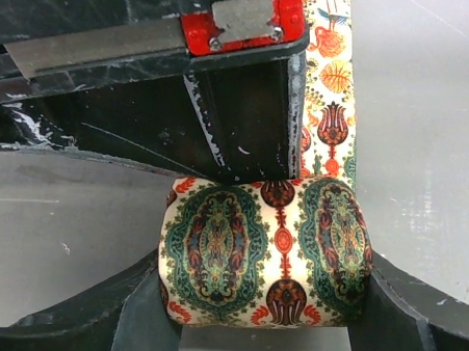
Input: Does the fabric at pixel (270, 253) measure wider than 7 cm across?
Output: No
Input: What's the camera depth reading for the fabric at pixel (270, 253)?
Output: 11.1 cm
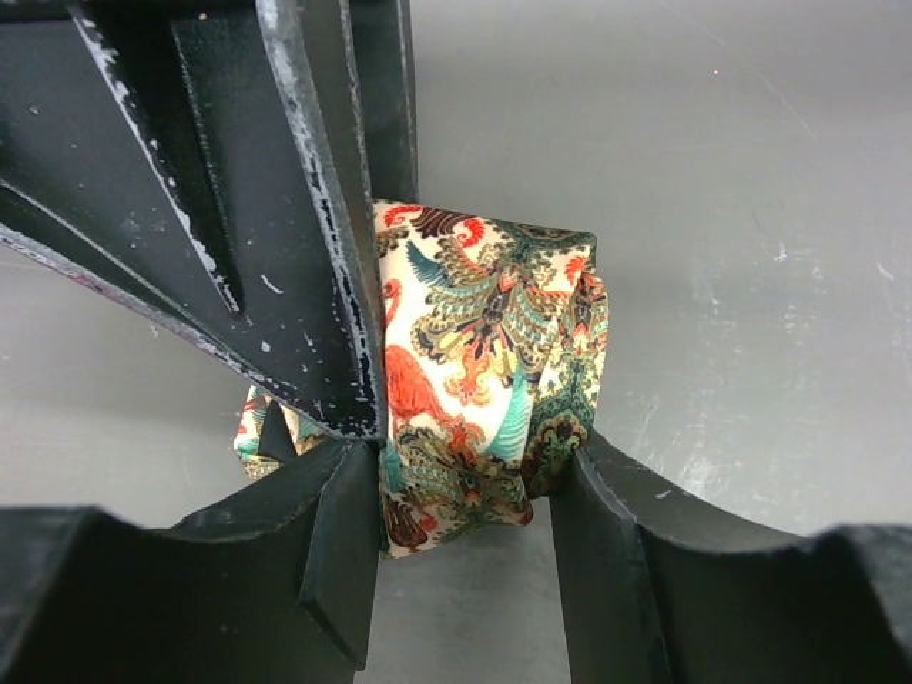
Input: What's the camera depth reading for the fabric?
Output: 10.4 cm
